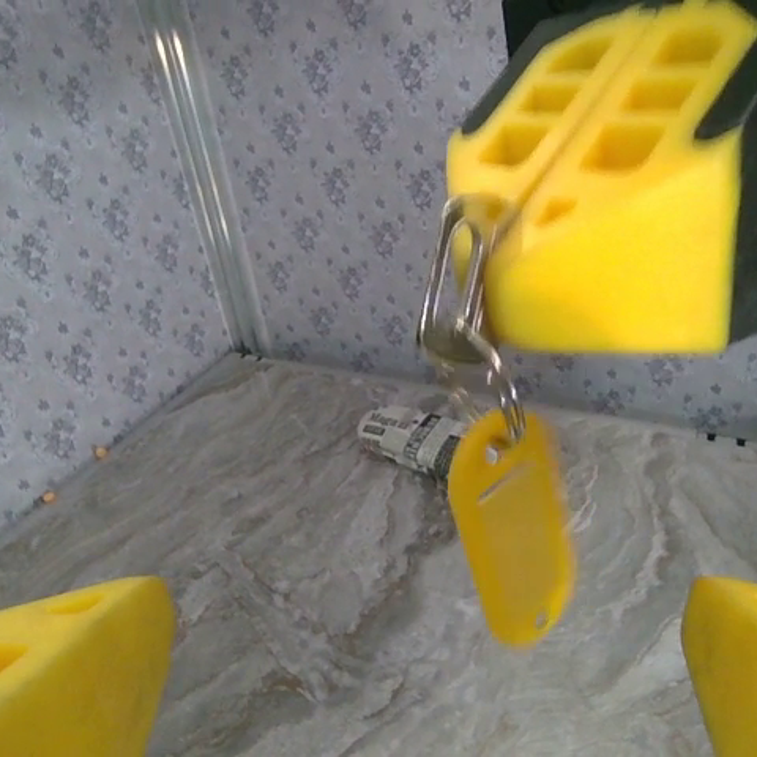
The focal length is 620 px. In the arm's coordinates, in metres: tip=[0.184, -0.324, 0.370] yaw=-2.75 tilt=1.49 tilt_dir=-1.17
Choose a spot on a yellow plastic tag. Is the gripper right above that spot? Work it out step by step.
Yellow plastic tag: pixel (508, 529)
Going straight down, the gripper lands: below the picture
Gap right in the picture ≈ 0.013 m
Gap up in the picture ≈ 0.006 m
Picture right, in the arm's axes = (cos(yaw), sin(yaw)) = (cos(-2.75), sin(-2.75)) = (-0.924, -0.382)
Picture up, in the arm's axes = (-sin(yaw), cos(yaw)) = (0.382, -0.924)
Move = gap right · picture right + gap up · picture up = 0.013 · (-0.924, -0.382) + 0.006 · (0.382, -0.924) = (-0.010, -0.011) m
Goal = tip + move = (0.184, -0.324) + (-0.010, -0.011) = (0.174, -0.335) m
Length of the move = √((-0.010)² + (-0.011)²) = 0.015 m
Lined up (within 0.02 m)? 0.015 < 0.02, so yes
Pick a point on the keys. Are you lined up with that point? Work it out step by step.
Keys: pixel (461, 300)
Going straight down, the gripper lands: below the picture
Gap right in the picture ≈ 0.009 m
Gap up in the picture ≈ 0.021 m
Picture right, in the arm's axes = (cos(yaw), sin(yaw)) = (cos(-2.75), sin(-2.75)) = (-0.924, -0.382)
Picture up, in the arm's axes = (-sin(yaw), cos(yaw)) = (0.382, -0.924)
Move = gap right · picture right + gap up · picture up = 0.009 · (-0.924, -0.382) + 0.021 · (0.382, -0.924) = (0.000, -0.023) m
Goal = tip + move = (0.184, -0.324) + (0.000, -0.023) = (0.184, -0.347) m
Length of the move = √(0.000² + (-0.023)²) = 0.023 m
Lined up (within 0.02 m)? 0.023 ≥ 0.02, so no
